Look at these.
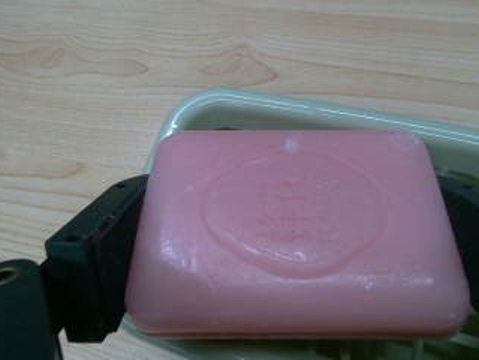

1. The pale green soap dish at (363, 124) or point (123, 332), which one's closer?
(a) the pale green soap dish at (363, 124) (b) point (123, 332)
a
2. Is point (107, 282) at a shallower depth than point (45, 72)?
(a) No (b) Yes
b
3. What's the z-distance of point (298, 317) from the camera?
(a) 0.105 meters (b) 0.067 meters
b
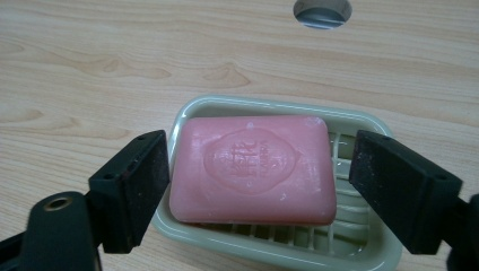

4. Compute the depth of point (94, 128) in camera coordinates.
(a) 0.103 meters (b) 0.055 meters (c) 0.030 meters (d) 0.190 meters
d
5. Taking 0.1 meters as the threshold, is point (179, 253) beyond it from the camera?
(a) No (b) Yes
b
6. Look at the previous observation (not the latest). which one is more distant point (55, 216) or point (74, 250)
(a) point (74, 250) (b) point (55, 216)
b
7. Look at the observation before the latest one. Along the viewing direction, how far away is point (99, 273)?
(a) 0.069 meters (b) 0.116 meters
a
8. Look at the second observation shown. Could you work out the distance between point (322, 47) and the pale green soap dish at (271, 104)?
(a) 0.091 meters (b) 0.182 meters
a
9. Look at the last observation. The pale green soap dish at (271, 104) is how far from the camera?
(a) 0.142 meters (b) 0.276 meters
a
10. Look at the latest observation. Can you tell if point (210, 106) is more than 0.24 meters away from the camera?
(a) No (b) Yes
a
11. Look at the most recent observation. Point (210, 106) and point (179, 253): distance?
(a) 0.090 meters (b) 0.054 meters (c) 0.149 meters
a
